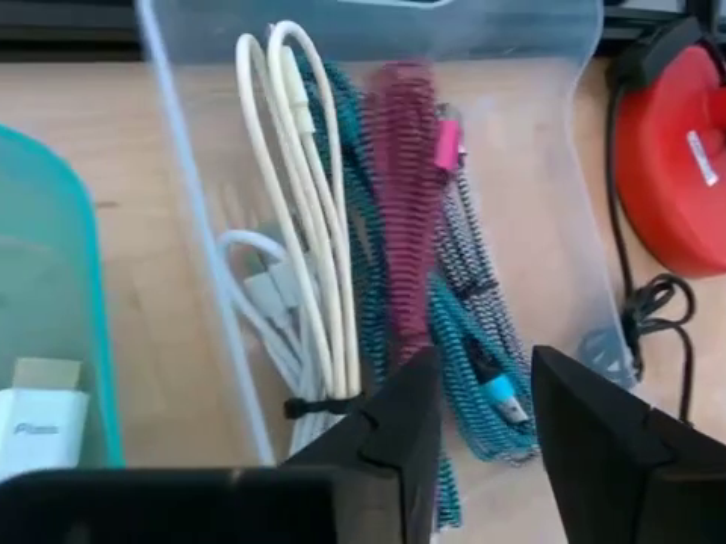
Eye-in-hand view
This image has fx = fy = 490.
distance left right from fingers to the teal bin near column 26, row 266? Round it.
About 13 cm to the left, I think.
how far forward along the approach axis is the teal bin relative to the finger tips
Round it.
The teal bin is 3 cm ahead.
